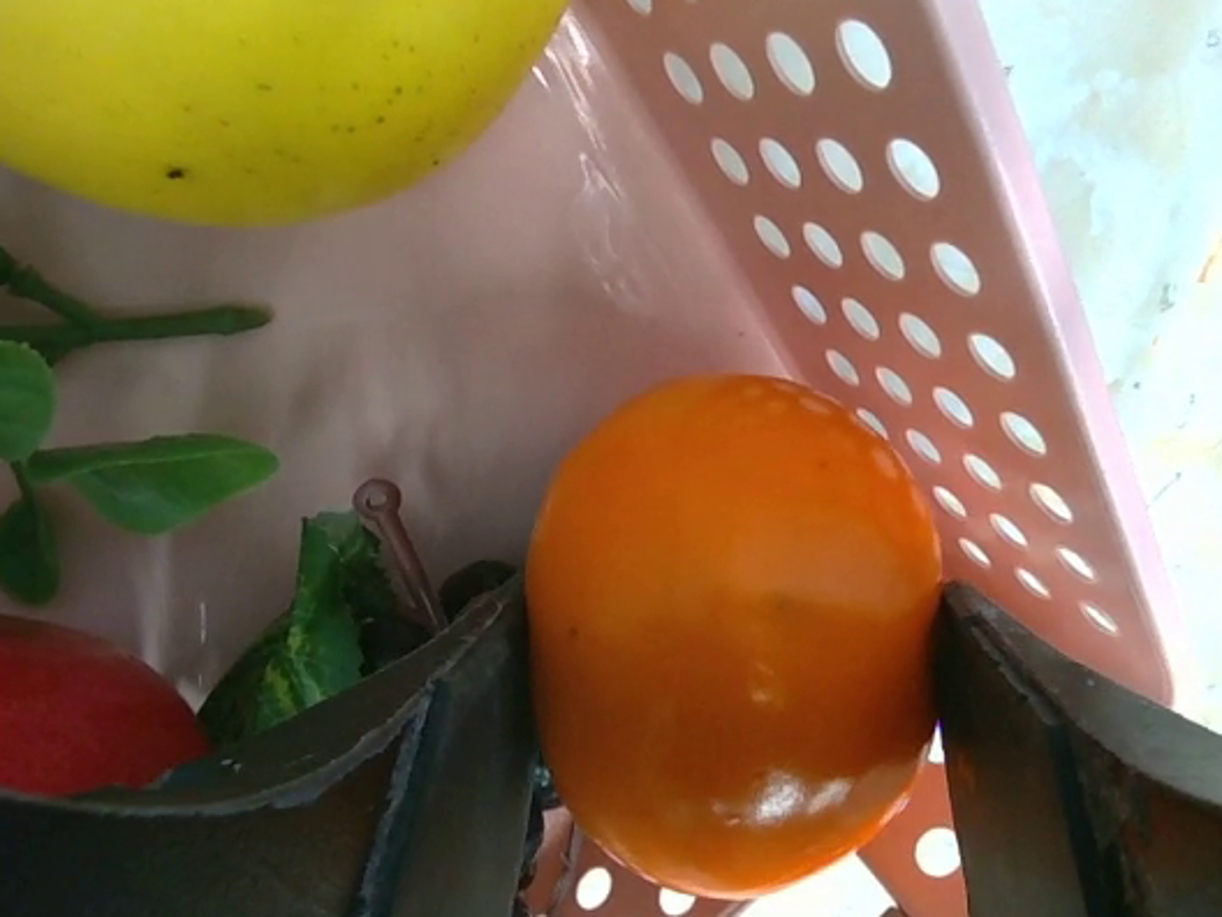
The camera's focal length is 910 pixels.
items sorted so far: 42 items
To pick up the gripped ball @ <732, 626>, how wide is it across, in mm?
55 millimeters

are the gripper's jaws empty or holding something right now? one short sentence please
the jaws are closed around a round orange object.

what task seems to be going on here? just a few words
moving fake fruit with a gripper

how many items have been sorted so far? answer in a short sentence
42 items have been sorted so far.

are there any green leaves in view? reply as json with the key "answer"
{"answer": "yes"}

